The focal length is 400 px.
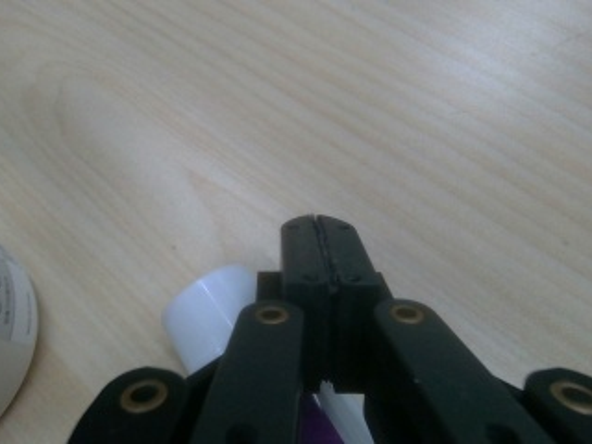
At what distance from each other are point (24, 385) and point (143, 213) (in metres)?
0.063

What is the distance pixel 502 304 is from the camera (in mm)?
130

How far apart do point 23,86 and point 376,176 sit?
148mm

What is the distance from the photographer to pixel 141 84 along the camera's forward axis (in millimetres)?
161

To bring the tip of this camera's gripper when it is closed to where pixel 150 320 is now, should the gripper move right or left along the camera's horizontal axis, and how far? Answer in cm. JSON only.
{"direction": "left", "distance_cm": 4.9}

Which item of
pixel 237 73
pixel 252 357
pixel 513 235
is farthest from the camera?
pixel 237 73

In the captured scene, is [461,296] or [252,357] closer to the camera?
[252,357]

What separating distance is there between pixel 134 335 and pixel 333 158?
91mm

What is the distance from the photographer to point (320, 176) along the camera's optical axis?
14.6cm

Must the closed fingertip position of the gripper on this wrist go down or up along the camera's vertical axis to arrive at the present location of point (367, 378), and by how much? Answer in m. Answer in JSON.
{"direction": "down", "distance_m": 0.023}

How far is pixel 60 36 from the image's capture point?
0.171 metres

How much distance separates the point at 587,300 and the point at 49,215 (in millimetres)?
181

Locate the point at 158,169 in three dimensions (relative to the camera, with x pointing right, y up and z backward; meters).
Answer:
(-0.051, 0.019, -0.146)

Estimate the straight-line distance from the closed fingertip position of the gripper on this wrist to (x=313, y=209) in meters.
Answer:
0.031

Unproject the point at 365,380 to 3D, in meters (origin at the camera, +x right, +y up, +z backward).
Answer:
(0.013, -0.030, -0.078)

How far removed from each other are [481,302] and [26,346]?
137mm

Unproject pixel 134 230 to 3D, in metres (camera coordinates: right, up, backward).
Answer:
(-0.056, -0.003, -0.136)

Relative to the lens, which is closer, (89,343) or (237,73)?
(89,343)

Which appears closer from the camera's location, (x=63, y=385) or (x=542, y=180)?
(x=63, y=385)

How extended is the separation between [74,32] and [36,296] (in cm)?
11.8

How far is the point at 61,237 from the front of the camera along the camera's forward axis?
13.4 cm

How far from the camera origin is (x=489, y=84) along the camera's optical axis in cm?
16.6

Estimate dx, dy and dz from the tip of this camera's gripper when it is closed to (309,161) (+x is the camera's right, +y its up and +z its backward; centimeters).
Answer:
(0.2, 2.9, -3.6)

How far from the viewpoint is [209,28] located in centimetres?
17.5

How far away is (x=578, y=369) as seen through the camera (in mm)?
123

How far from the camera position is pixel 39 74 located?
0.162m

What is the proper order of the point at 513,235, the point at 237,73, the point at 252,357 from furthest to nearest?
the point at 237,73 > the point at 513,235 > the point at 252,357
